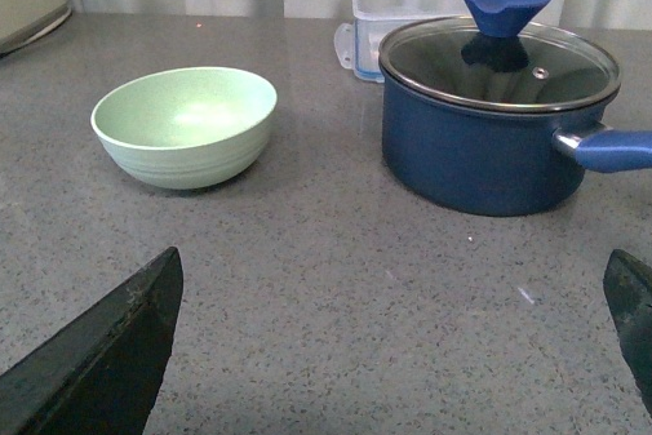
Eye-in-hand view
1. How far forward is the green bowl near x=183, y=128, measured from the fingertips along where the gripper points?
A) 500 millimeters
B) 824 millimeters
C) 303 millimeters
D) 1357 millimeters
C
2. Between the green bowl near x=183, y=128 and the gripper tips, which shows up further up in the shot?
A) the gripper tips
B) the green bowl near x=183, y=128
B
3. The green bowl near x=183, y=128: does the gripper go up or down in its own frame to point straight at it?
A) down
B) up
A
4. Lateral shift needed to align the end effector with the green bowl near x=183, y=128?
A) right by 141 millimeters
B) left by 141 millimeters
B
